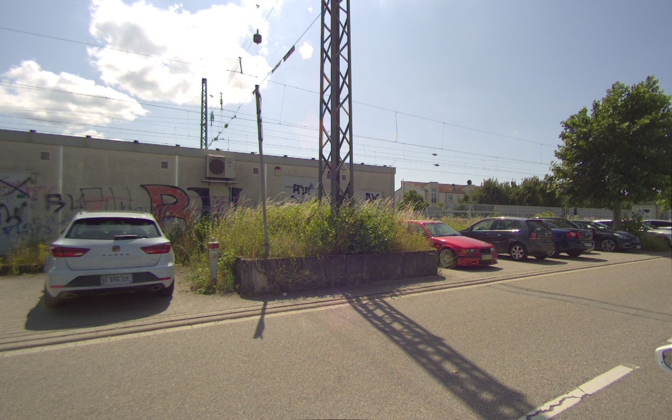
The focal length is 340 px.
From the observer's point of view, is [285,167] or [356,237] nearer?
[356,237]

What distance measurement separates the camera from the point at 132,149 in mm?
10804

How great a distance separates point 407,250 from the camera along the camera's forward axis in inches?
311

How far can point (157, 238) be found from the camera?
5.37 meters

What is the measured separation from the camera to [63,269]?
461 cm

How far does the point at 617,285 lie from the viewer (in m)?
7.66

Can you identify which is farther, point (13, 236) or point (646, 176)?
point (646, 176)

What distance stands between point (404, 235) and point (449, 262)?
7.48 feet

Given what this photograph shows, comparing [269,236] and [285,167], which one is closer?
[269,236]

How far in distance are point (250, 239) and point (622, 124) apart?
61.1ft

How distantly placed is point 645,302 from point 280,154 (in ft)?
36.2

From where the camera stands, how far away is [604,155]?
17895 mm

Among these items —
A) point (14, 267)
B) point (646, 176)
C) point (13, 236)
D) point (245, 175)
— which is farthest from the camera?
point (646, 176)

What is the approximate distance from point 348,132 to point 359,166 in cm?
652

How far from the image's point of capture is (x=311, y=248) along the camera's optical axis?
6.81 m

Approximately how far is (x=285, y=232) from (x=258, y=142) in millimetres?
2169

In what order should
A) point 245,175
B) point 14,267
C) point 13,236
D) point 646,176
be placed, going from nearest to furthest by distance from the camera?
point 14,267 < point 13,236 < point 245,175 < point 646,176

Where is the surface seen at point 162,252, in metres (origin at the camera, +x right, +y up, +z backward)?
(-2.76, -0.59, -5.39)

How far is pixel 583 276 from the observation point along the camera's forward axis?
8797 mm

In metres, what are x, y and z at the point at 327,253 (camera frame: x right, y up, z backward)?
(-0.22, -0.77, -6.79)

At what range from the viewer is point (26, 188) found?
9571mm

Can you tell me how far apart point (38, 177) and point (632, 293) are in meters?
14.8

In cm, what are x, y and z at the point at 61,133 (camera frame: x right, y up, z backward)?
(-793, 217, -988)
